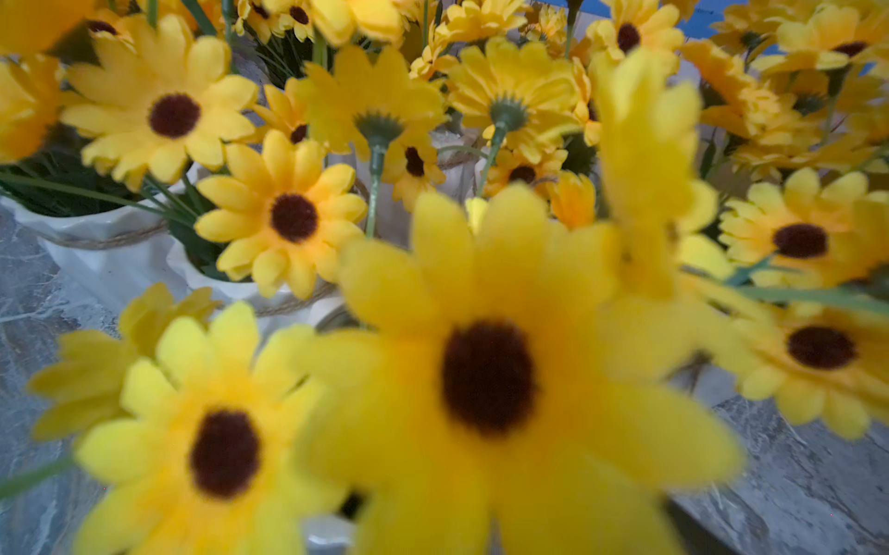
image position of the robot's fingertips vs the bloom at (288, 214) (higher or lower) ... Lower.
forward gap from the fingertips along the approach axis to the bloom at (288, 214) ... 1.2 inches.
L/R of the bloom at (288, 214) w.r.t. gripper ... Left.
